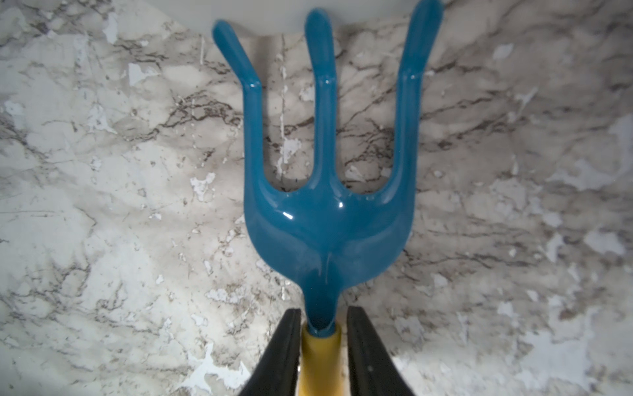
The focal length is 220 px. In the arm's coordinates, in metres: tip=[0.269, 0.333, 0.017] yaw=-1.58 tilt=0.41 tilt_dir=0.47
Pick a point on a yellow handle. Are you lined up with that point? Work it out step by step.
Yellow handle: pixel (319, 374)
Going straight down, the gripper lands at: (319, 323)
Gap right in the picture: about 0.002 m
Gap up in the picture: about -0.015 m
Picture right, in the arm's axes = (cos(yaw), sin(yaw)) = (cos(-1.58), sin(-1.58)) = (-0.009, -1.000)
Picture up, in the arm's axes = (-sin(yaw), cos(yaw)) = (1.000, -0.009)
Move = gap right * picture right + gap up * picture up = 0.002 * (-0.009, -1.000) + (-0.015) * (1.000, -0.009) = (-0.015, -0.002) m
New position = tip + move = (0.269, 0.333) + (-0.015, -0.002) = (0.254, 0.331) m
Distance to move = sqrt((-0.015)^2 + (-0.002)^2) = 0.015 m
Lined up (within 0.02 m)? 0.015 < 0.02, so yes
